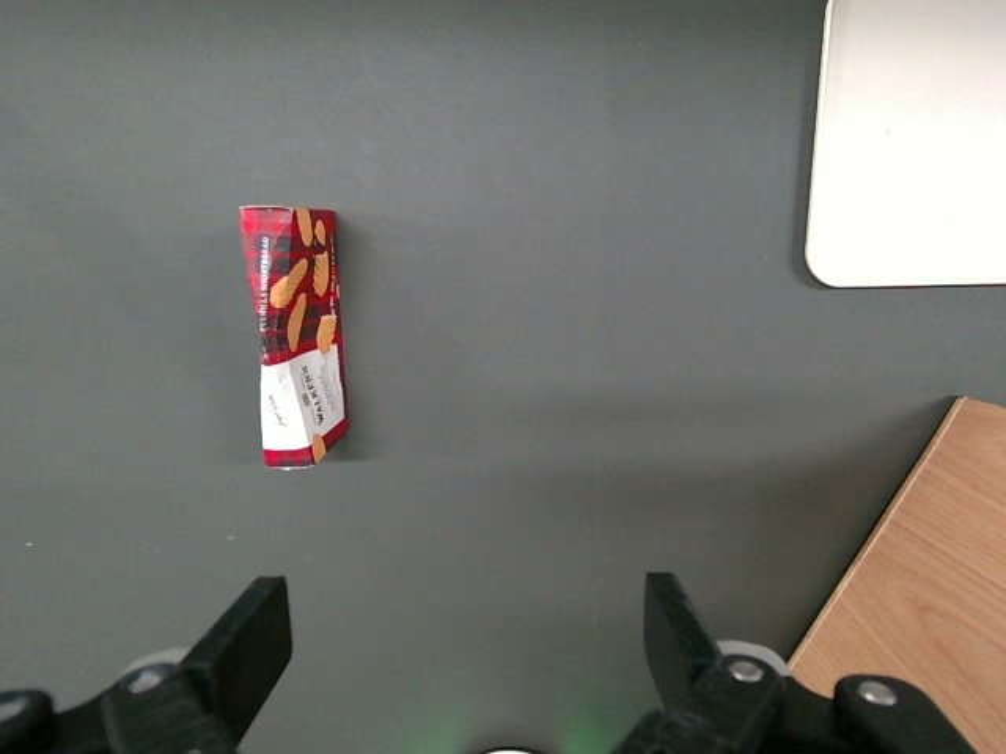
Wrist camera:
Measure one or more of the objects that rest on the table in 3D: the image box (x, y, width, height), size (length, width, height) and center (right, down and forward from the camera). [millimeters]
1. red shortbread cookie box: [240, 206, 109, 262]; [205, 49, 108]; [-171, -39, 528] mm

